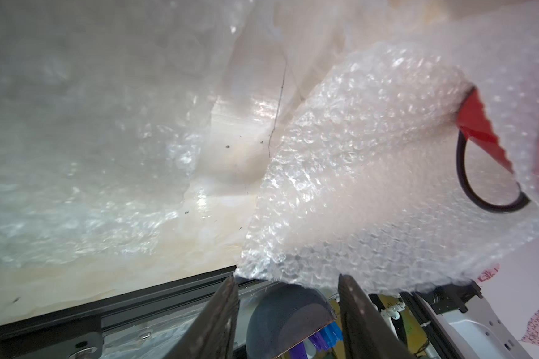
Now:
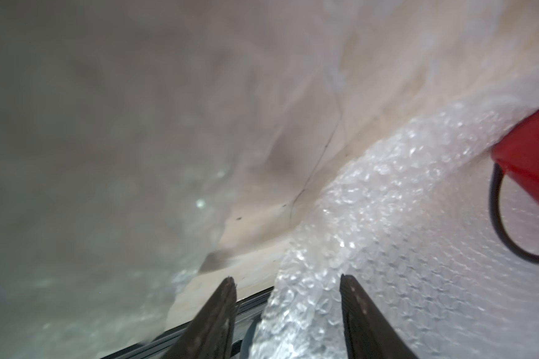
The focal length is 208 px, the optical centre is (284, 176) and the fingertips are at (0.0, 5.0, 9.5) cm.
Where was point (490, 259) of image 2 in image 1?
[458, 212]
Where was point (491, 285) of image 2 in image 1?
[453, 229]
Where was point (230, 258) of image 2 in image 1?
[224, 197]
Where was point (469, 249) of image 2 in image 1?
[438, 205]
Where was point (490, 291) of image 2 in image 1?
[452, 233]
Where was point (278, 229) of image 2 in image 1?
[262, 169]
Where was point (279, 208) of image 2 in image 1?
[258, 144]
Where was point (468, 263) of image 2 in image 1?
[436, 214]
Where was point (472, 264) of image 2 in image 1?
[440, 215]
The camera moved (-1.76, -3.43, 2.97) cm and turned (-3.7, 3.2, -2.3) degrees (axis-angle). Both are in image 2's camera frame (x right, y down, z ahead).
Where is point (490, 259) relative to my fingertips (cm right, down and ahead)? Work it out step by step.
Same point in image 1: (458, 212)
Lens distortion: small
Corrected for the turn = (458, 212) rotated by (3.7, -3.2, 2.3) degrees = (436, 203)
Parallax in y = 203 - 259 = -56 px
Pixels from centre = 203 - 176 = 27 px
Depth = (focal length * move down - pixels from centre * move ahead) / parallax = (208 * (-3.43) - 27 * 2.97) / (-56) = (-713.44 - 80.19) / (-56) = -793.63 / (-56) = 14.2 cm
Right of the camera ~ 14.1 cm
Down from the camera ~ 5.4 cm
From the fingertips = (right, down, depth) - fingertips = (14.1, 5.4, 14.2) - (0.0, 5.0, 9.5) = (14.1, 0.4, 4.7) cm
Would closing now pinch that exact spot? no
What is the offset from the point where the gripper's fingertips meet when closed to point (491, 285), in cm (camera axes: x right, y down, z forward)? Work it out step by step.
Same point in image 1: (453, 229)
Lens distortion: small
Corrected for the turn = (453, 229) rotated by (3.7, -3.2, 2.3) degrees = (430, 219)
Parallax in y = 219 - 285 = -66 px
Pixels from centre = 219 - 176 = 43 px
Depth = (focal length * move down - pixels from centre * move ahead) / parallax = (208 * (-3.43) - 43 * 2.97) / (-66) = (-713.44 - 127.71) / (-66) = -841.15 / (-66) = 12.7 cm
Right of the camera ~ 12.7 cm
Down from the camera ~ 6.3 cm
From the fingertips = (right, down, depth) - fingertips = (12.7, 6.3, 12.7) - (0.0, 5.0, 9.5) = (12.7, 1.3, 3.2) cm
Would closing now pinch that exact spot? no
